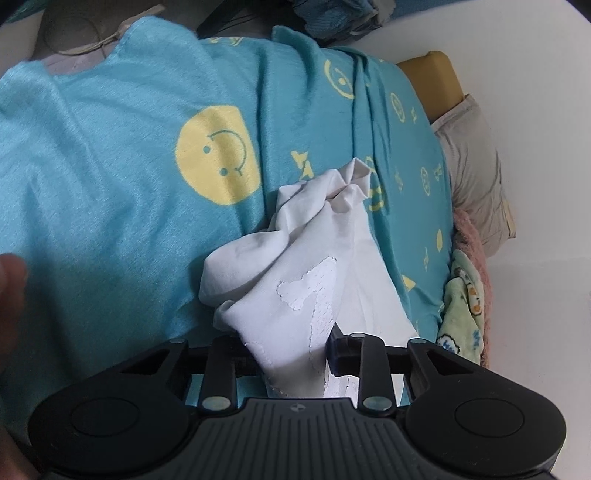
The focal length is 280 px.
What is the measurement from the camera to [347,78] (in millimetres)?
365

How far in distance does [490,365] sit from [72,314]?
1.209 metres

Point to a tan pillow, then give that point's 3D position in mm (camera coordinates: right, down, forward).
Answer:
(477, 167), at (674, -349, 846)

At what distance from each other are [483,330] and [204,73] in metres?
0.966

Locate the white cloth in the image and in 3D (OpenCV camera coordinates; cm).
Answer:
[314,266], at (0.7, 0.3, 13.0)

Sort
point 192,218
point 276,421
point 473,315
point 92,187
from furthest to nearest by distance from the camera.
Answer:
point 473,315 → point 192,218 → point 92,187 → point 276,421

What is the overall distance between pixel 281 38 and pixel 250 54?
140 millimetres

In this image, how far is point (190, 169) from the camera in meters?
0.157

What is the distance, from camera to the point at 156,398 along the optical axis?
5.7 centimetres

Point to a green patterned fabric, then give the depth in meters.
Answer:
(464, 307), 0.689 meters

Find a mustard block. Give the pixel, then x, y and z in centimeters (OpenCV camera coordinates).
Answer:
[433, 82], at (50.2, -66.5, 78.9)

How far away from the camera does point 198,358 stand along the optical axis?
3.70 inches

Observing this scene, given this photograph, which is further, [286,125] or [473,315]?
[473,315]

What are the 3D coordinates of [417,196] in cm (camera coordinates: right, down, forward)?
(26.0, -13.7, 56.0)

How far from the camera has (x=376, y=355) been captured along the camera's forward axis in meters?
0.088

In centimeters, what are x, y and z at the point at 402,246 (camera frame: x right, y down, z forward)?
(17.6, -2.1, 45.0)

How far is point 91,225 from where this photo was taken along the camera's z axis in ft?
0.357

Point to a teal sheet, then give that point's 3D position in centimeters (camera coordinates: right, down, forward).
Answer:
(111, 178), at (-10.0, -4.3, 11.8)

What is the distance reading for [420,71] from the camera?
78.8cm

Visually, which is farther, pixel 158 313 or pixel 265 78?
pixel 265 78

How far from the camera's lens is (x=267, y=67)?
224mm

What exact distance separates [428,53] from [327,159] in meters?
0.970
